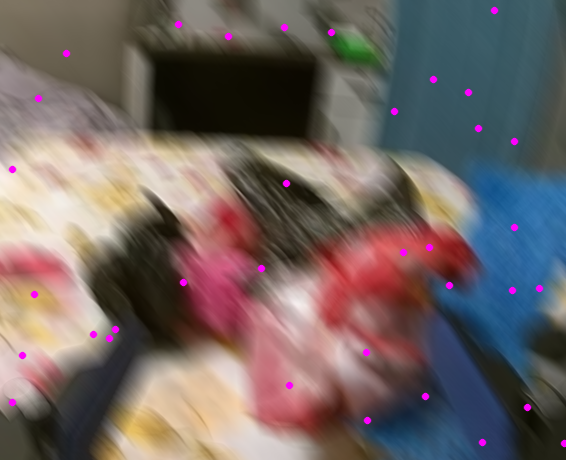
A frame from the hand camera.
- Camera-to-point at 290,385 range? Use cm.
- Approx. 15.2 cm
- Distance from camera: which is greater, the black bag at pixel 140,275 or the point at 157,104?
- The point at 157,104
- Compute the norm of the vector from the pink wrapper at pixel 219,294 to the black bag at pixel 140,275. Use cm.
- Approx. 5.2 cm
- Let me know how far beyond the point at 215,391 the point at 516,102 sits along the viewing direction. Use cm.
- Approx. 44.1 cm
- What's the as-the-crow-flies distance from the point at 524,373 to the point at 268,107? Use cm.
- Approx. 157.0 cm
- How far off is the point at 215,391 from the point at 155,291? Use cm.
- Approx. 7.3 cm
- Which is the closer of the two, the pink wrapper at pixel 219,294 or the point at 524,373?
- The point at 524,373
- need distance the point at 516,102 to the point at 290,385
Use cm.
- Approx. 75.8 cm
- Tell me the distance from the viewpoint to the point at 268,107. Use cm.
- Approx. 160.6 cm
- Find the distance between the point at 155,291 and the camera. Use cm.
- Approx. 24.4 cm
